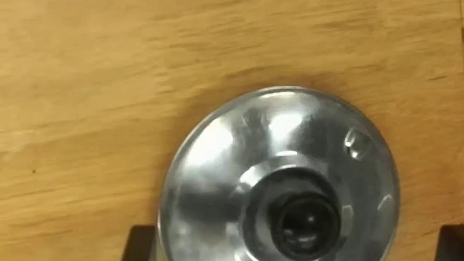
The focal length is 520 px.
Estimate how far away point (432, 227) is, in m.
0.23
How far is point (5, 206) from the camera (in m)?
0.20
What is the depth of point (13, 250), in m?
0.20
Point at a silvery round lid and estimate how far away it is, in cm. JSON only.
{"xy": [278, 199], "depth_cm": 19.2}
